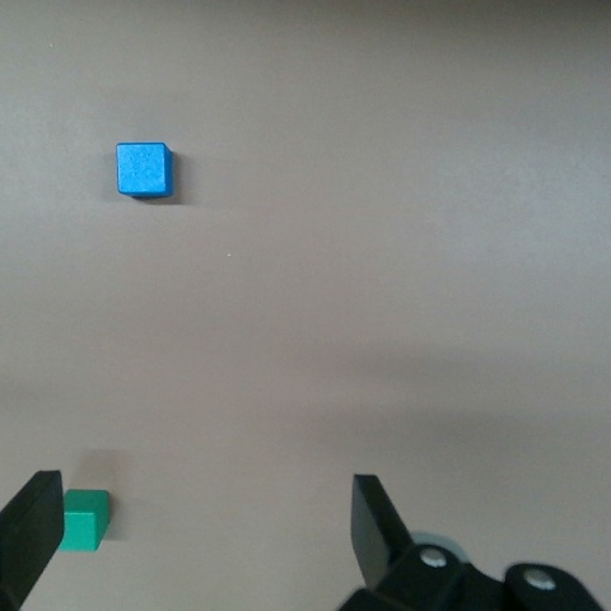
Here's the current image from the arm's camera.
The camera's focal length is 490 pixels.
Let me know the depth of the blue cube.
Roughly 49.1 cm.
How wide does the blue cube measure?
Roughly 5.5 cm.
